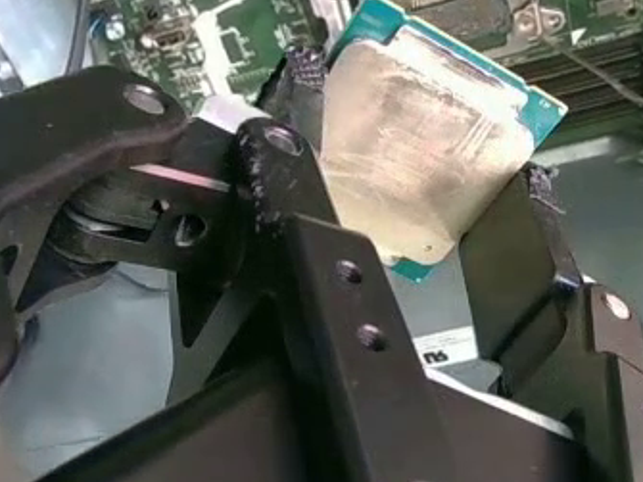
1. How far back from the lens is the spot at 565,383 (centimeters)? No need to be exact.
Estimated at 11 cm.
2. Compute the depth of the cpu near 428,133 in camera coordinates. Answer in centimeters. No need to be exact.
It's roughly 14 cm from the lens.
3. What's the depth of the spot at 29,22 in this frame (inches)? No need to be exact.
Somewhere near 13 in.
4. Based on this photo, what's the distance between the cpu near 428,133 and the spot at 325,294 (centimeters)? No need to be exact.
It comes to 7 cm.
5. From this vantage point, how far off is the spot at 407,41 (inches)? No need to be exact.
Approximately 5 in.
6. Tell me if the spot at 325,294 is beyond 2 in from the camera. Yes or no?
yes
